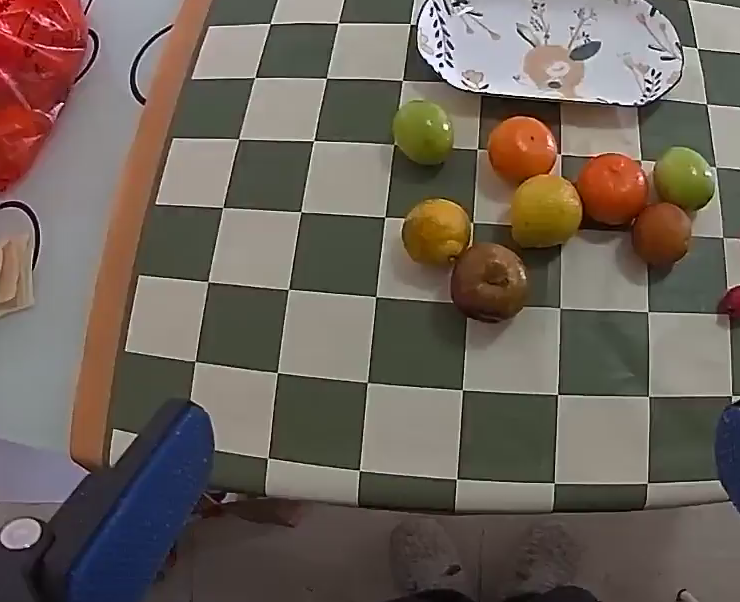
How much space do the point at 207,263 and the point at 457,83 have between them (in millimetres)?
285

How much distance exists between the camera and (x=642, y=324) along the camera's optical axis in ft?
1.588

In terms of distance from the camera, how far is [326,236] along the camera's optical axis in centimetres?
54.2

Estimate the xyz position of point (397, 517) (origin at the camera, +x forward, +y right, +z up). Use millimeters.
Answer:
(1234, 47, -456)

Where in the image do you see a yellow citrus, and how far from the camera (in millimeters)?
(546, 212), 488 millimeters

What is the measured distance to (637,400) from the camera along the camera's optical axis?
0.468m

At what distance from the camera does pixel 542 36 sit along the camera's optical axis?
56.1cm

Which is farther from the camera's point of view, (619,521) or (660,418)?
(619,521)

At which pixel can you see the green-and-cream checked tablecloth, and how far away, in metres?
[356, 365], 0.508 metres

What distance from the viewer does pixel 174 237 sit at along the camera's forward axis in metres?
0.560

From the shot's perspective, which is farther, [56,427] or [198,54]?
[198,54]

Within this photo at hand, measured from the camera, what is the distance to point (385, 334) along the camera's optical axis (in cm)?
51.2

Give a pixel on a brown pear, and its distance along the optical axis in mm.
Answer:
(488,282), 478 mm

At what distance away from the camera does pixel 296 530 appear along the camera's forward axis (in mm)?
1245

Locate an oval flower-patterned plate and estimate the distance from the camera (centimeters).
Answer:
(556,40), 55.9 centimeters

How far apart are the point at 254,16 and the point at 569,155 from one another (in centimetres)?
37.6

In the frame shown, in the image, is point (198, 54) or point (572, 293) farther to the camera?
point (198, 54)

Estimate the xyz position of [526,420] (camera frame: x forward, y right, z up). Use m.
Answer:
(0.478, 0.124, -0.098)

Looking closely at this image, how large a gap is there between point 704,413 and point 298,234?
0.387 meters

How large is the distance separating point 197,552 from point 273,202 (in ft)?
3.265

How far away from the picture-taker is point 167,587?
123.1cm
